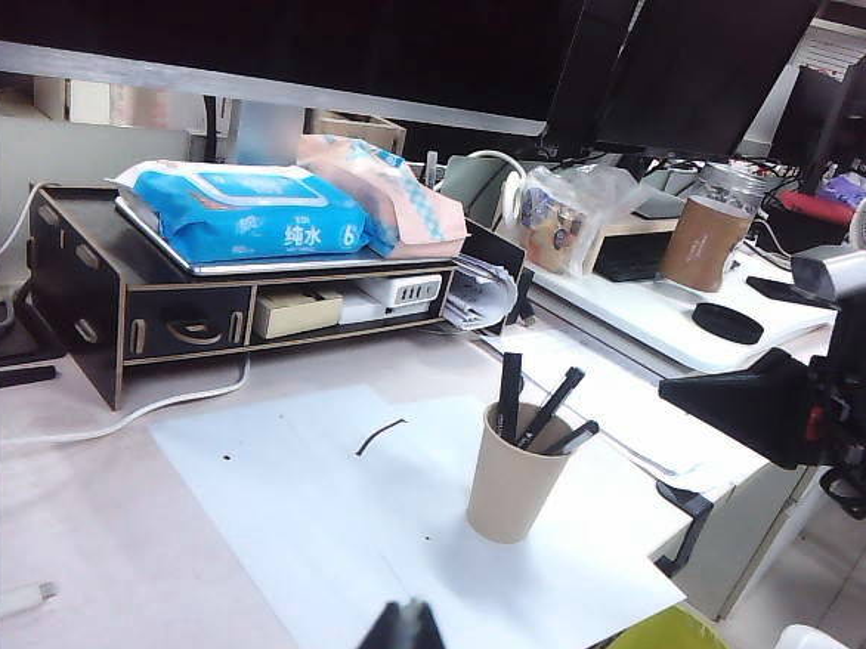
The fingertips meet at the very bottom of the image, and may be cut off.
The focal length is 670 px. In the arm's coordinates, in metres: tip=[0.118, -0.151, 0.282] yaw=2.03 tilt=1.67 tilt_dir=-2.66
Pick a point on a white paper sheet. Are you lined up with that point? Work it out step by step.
White paper sheet: pixel (340, 532)
Where the gripper would land if it went straight down: below the picture
Offset right in the picture ≈ -0.030 m
Offset up in the picture ≈ 0.326 m
Picture right, in the arm's axes = (cos(yaw), sin(yaw)) = (cos(2.03), sin(2.03)) = (-0.443, 0.896)
Picture up, in the arm's axes = (-sin(yaw), cos(yaw)) = (-0.896, -0.443)
Move = offset right × picture right + offset up × picture up = -0.030 × (-0.443, 0.896) + 0.326 × (-0.896, -0.443) = (-0.279, -0.171) m
Target = tip + move = (0.118, -0.151) + (-0.279, -0.171) = (-0.161, -0.322) m
Length of the move = √((-0.279)² + (-0.171)²) = 0.327 m
Lined up (within 0.02 m)? 0.327 ≥ 0.02, so no
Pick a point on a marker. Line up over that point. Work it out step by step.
Marker: pixel (574, 376)
Where the gripper would land if it went straight down: below the picture
Offset right in the picture ≈ 0.115 m
Offset up in the picture ≈ 0.397 m
Picture right, in the arm's axes = (cos(yaw), sin(yaw)) = (cos(2.03), sin(2.03)) = (-0.443, 0.896)
Picture up, in the arm's axes = (-sin(yaw), cos(yaw)) = (-0.896, -0.443)
Move = offset right × picture right + offset up × picture up = 0.115 × (-0.443, 0.896) + 0.397 × (-0.896, -0.443) = (-0.407, -0.073) m
Target = tip + move = (0.118, -0.151) + (-0.407, -0.073) = (-0.289, -0.224) m
Length of the move = √((-0.407)² + (-0.073)²) = 0.413 m
Lined up before the move (within 0.02 m)? 0.413 ≥ 0.02, so no
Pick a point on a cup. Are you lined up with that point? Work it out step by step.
Cup: pixel (515, 479)
Where the gripper would land if it went straight down: below the picture
Offset right in the picture ≈ 0.085 m
Offset up in the picture ≈ 0.343 m
Picture right, in the arm's axes = (cos(yaw), sin(yaw)) = (cos(2.03), sin(2.03)) = (-0.443, 0.896)
Picture up, in the arm's axes = (-sin(yaw), cos(yaw)) = (-0.896, -0.443)
Move = offset right × picture right + offset up × picture up = 0.085 × (-0.443, 0.896) + 0.343 × (-0.896, -0.443) = (-0.345, -0.076) m
Target = tip + move = (0.118, -0.151) + (-0.345, -0.076) = (-0.227, -0.227) m
Length of the move = √((-0.345)² + (-0.076)²) = 0.353 m
Lined up (within 0.02 m)? 0.353 ≥ 0.02, so no
